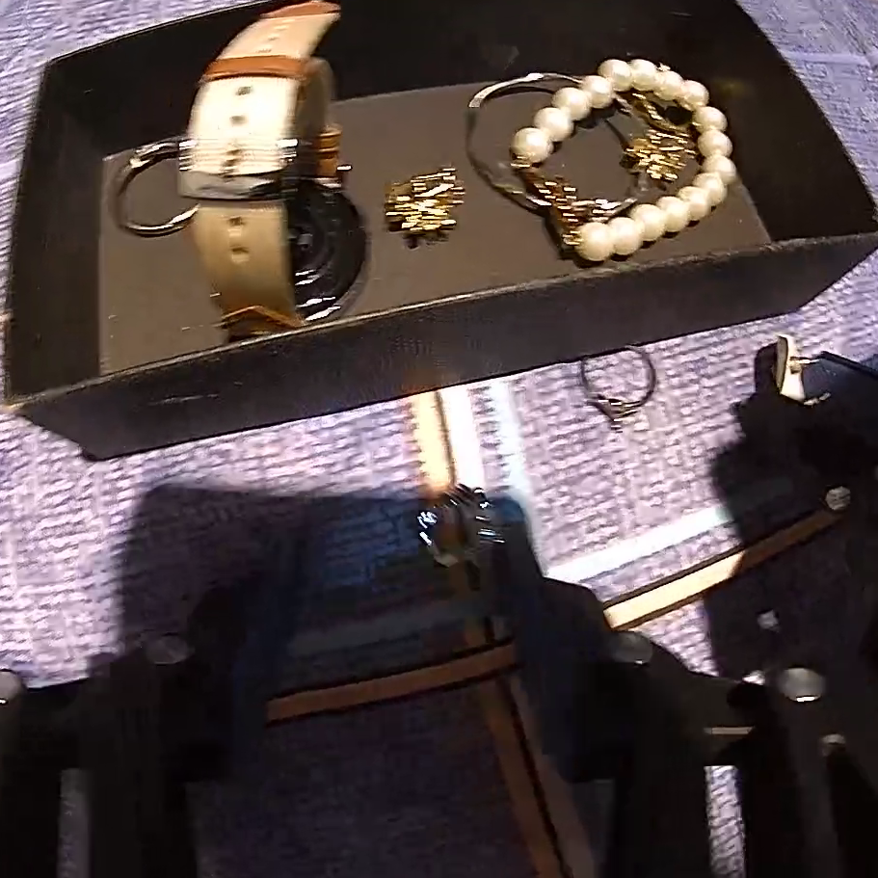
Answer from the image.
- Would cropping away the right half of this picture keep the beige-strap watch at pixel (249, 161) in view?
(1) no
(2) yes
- 2
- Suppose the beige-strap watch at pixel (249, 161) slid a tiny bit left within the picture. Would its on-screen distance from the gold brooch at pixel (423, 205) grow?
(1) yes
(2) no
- 1
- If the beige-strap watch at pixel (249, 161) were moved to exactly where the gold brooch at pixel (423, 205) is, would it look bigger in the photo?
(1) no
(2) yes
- 1
